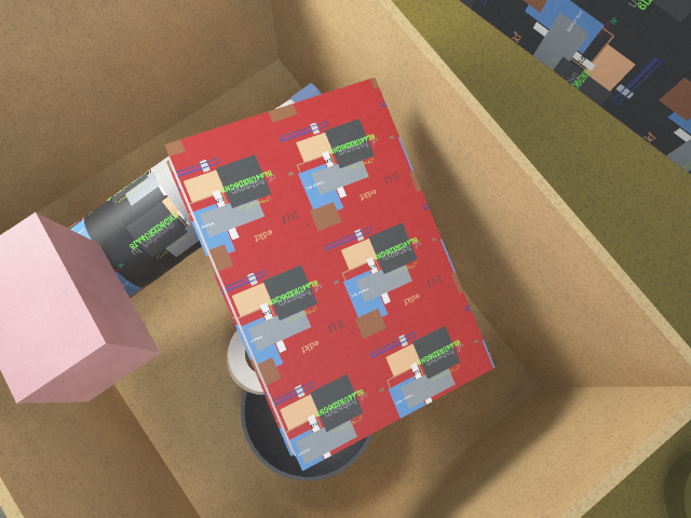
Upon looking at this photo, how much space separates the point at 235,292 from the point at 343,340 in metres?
0.066

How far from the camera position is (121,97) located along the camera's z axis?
1.465 feet

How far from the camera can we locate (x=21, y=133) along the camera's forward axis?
40.9cm

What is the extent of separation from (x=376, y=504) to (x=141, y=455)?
0.619ft

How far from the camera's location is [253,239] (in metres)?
0.308

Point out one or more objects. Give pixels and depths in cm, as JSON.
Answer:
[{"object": "book", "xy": [329, 267], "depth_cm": 31.9}, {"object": "block", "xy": [64, 316], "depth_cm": 27.1}]

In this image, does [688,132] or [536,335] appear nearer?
[536,335]

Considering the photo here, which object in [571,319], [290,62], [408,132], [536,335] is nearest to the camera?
[571,319]

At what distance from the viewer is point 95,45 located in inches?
15.15

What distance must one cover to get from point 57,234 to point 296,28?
0.851 feet

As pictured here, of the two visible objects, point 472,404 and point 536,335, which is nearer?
point 536,335

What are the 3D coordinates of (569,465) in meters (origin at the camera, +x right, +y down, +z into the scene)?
(0.119, 0.110, 0.299)

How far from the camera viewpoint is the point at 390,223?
0.332 meters

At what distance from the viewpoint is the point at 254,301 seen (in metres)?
0.305

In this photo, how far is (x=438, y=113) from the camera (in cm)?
33.6

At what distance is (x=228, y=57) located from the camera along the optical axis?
492mm

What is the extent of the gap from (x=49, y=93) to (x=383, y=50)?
0.236 m

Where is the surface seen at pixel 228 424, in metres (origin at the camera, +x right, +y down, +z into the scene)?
(-0.097, 0.138, 0.467)
